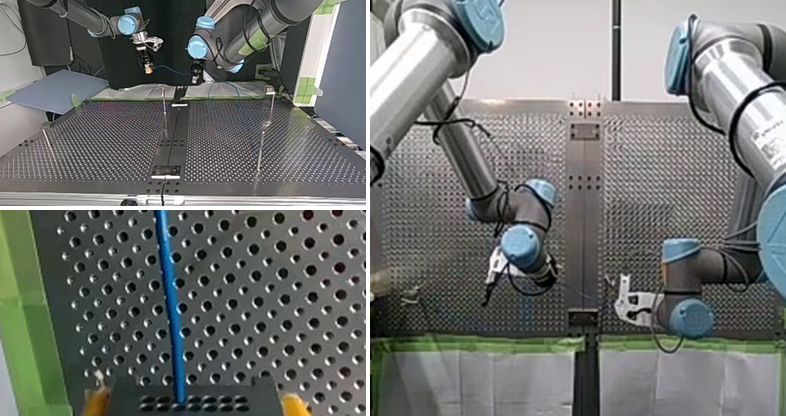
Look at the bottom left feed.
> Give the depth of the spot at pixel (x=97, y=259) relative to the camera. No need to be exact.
It's 41 centimetres away.
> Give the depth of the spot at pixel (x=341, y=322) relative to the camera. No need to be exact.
It's 38 centimetres away.
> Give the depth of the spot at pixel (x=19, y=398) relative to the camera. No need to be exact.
It's 46 centimetres away.
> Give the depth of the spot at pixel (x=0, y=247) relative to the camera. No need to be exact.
It's 43 centimetres away.
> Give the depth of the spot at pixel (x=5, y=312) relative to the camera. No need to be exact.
It's 44 centimetres away.
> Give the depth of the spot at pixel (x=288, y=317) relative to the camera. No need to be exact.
It's 39 centimetres away.
